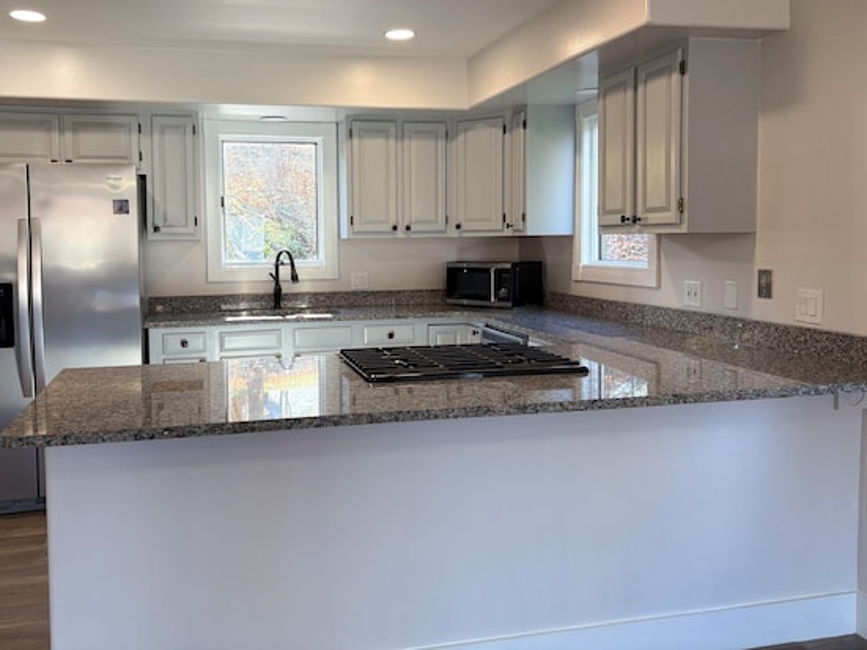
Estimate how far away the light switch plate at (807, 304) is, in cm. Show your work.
Edges: (808, 288), (808, 324)
True span ≈ 12.7 cm
Apparent span = 324 - 288 = 36 px
Focal length ≈ 690 px
Depth = focal length × true span / apparent span = 690 × 12.7 / 36 = 243.4 cm
